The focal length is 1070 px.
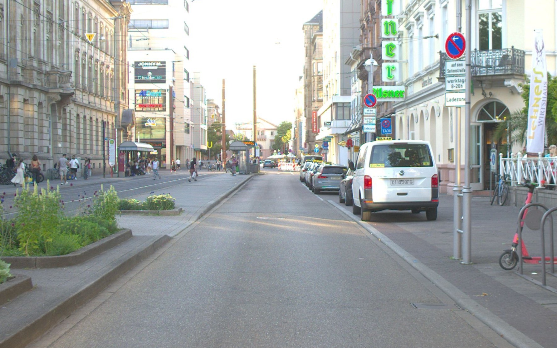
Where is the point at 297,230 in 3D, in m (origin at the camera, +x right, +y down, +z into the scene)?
(0.40, 1.18, 22.30)

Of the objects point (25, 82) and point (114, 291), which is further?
point (25, 82)

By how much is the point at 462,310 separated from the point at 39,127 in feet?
209

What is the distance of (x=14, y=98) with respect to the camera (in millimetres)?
68162

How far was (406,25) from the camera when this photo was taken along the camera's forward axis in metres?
56.2

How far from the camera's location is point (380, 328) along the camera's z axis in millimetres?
9817

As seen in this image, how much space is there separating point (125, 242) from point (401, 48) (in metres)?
41.0

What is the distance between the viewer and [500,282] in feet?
43.4

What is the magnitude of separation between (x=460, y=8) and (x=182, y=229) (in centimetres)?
2359

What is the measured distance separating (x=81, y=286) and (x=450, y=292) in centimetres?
434

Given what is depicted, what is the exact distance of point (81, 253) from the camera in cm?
1371

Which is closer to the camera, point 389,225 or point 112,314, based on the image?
point 112,314

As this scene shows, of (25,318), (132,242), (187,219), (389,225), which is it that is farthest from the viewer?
(187,219)

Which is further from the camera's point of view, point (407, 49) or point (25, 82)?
point (25, 82)

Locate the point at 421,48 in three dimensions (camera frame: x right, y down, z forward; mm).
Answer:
(7367, -6405, 54997)

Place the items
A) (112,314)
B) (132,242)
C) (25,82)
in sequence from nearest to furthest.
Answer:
(112,314), (132,242), (25,82)

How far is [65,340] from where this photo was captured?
8.77 metres

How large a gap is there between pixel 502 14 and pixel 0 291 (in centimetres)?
3387

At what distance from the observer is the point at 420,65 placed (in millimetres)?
55110

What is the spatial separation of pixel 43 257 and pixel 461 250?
723 cm

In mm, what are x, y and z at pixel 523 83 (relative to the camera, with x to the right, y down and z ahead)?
(9021, -3323, 39275)

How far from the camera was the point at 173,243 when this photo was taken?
1901cm

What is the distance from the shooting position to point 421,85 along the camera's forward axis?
54.4 meters
